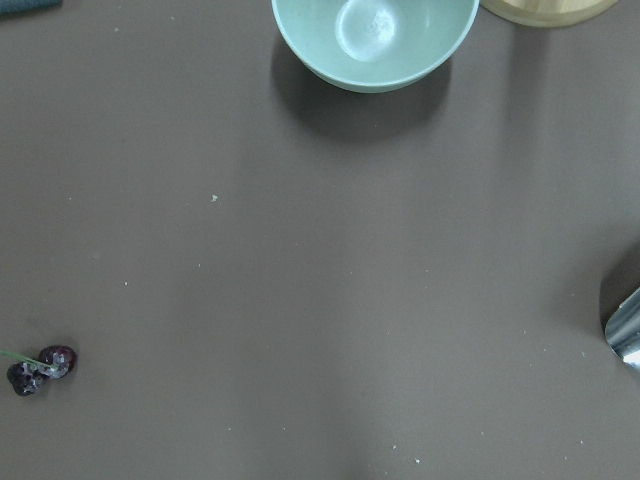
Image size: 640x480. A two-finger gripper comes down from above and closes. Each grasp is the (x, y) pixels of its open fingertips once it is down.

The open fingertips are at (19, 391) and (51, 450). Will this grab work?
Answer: No

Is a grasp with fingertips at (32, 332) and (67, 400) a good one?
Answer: Yes

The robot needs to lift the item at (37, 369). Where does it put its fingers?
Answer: [[32, 340], [60, 395]]

